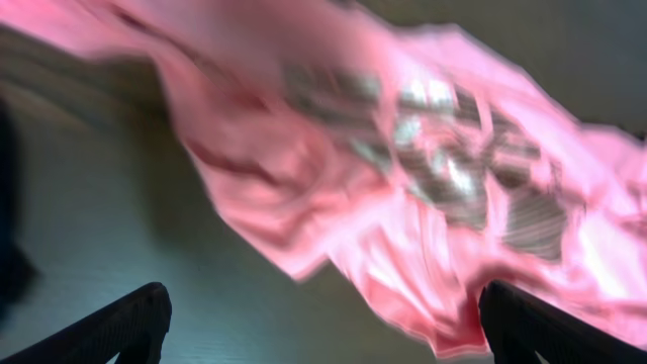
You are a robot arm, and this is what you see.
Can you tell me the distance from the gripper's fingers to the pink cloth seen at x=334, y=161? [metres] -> 0.13 m.
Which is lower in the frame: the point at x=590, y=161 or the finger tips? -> The finger tips.
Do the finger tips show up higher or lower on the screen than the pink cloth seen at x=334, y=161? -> Lower.
